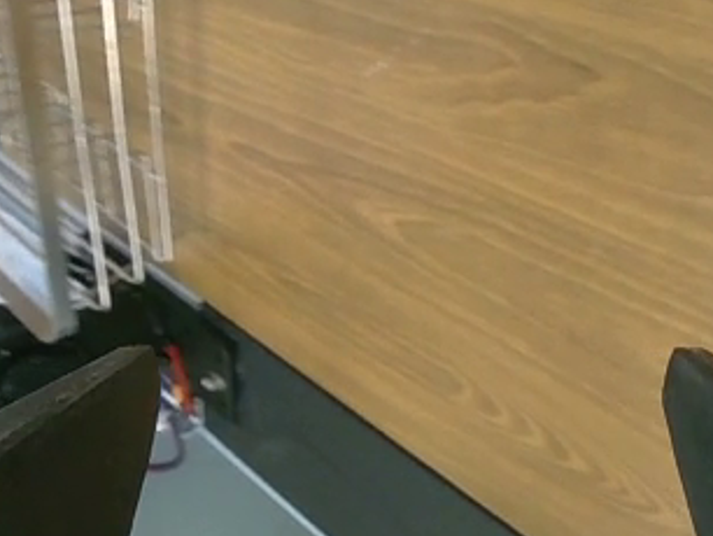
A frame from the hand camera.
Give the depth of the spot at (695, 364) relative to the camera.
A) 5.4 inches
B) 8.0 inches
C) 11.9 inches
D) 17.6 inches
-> A) 5.4 inches
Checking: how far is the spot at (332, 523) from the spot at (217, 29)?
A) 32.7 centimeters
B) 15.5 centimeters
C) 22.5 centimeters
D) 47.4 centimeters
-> A) 32.7 centimeters
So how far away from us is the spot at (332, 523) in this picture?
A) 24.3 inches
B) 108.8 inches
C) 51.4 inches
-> A) 24.3 inches
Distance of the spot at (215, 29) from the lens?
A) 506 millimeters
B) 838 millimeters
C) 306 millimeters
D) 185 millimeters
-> A) 506 millimeters
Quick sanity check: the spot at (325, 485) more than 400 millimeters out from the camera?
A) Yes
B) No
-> A) Yes
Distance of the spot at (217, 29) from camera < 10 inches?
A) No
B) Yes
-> A) No
